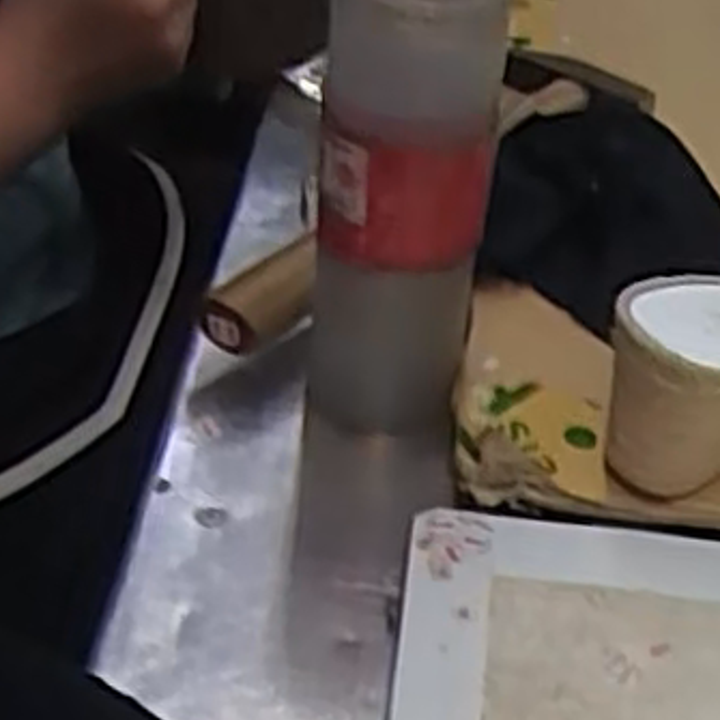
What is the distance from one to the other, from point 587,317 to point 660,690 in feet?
0.61

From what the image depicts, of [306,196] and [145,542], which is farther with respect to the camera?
[306,196]

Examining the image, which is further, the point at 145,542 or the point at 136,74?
the point at 136,74

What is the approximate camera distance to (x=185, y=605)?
1.510 ft

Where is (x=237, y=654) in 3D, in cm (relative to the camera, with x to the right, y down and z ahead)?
(-3.8, 9.2, 44.8)

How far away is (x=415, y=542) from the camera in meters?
0.47

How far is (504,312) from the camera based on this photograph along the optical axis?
0.58 metres

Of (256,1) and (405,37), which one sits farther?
(256,1)

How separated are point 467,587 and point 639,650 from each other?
5.7cm

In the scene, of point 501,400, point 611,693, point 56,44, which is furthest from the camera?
point 56,44

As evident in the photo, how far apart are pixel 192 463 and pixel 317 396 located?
0.204ft

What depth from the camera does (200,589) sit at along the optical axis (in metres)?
0.47

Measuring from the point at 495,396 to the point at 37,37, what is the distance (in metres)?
0.27

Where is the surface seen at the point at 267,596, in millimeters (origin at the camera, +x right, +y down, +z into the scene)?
(-30, 77, 468)

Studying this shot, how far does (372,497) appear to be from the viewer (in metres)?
0.51

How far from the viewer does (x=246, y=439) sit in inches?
20.92

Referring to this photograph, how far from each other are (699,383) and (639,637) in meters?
0.08

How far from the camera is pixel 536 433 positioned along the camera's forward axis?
1.659ft

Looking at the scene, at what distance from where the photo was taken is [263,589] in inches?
18.50

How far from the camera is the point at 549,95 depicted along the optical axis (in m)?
0.71

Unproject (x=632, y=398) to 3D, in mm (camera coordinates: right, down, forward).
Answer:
(89, 13, 457)

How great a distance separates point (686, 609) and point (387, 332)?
0.16 metres

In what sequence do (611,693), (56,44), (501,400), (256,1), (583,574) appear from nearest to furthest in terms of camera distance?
1. (611,693)
2. (583,574)
3. (501,400)
4. (56,44)
5. (256,1)
